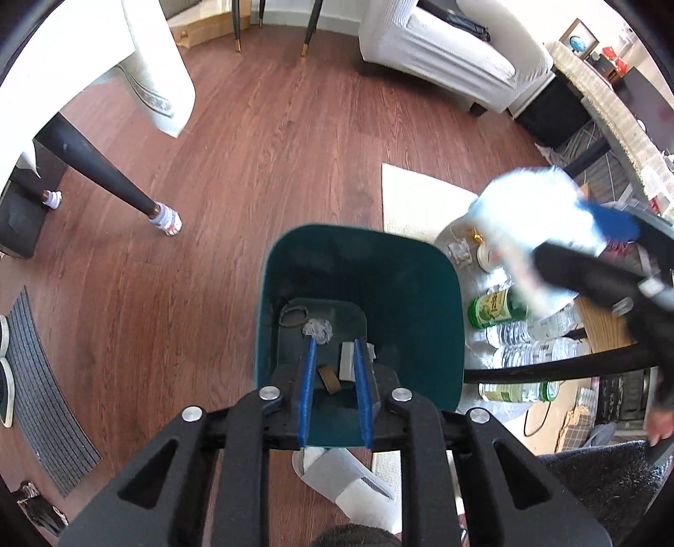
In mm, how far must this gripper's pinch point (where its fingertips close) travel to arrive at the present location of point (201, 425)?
81

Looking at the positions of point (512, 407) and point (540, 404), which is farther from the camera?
point (540, 404)

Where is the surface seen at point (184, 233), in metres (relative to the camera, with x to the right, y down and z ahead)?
(-0.334, -0.101, 0.500)

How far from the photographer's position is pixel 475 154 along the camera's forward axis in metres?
0.806

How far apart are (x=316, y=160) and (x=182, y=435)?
0.668 metres

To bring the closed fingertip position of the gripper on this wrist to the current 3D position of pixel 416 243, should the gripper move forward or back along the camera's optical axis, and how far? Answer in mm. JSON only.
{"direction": "forward", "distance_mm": 155}

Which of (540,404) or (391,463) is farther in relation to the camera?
(540,404)

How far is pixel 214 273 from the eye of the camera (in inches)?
19.39

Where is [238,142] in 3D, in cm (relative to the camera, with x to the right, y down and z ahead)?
(-25.9, -36.7, 59.3)

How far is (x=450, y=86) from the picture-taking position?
0.731m

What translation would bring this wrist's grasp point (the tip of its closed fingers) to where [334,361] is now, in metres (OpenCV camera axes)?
(-0.001, 0.127, 0.361)

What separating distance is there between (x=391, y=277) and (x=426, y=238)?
11.78 inches

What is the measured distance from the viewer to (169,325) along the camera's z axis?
1.452 ft

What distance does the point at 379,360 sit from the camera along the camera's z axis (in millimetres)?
466

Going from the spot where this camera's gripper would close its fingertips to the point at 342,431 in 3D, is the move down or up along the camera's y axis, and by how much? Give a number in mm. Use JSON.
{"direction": "down", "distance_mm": 132}

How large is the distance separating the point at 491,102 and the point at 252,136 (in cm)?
96.7

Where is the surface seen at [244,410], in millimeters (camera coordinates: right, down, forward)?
(-28, 41, 70)

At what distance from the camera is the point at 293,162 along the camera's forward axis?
1.993 feet

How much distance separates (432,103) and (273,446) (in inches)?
46.87

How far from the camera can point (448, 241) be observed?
0.477m

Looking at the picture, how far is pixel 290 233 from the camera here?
251mm

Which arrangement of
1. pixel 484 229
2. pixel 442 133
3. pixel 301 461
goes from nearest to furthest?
1. pixel 484 229
2. pixel 301 461
3. pixel 442 133

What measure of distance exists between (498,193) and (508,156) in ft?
3.967

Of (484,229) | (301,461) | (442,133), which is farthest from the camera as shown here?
(442,133)

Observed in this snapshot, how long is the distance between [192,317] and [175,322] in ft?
0.134

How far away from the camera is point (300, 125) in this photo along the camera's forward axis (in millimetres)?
651

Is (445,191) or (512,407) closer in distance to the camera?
(512,407)
